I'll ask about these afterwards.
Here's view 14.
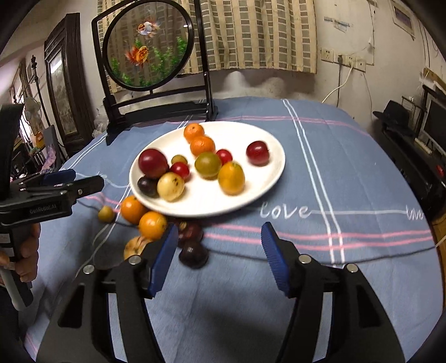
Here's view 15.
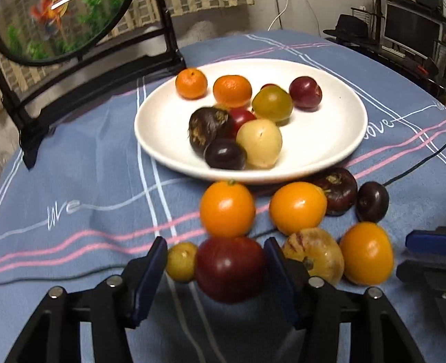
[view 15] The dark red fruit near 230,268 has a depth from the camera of 0.100 m.
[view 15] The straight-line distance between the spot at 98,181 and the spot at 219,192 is 0.148 m.
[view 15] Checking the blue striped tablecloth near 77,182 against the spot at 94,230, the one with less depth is the spot at 94,230.
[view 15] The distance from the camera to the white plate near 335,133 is 0.190 m.
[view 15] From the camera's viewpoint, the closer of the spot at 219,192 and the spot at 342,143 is the spot at 219,192.
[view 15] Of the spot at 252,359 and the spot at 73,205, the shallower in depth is the spot at 252,359.
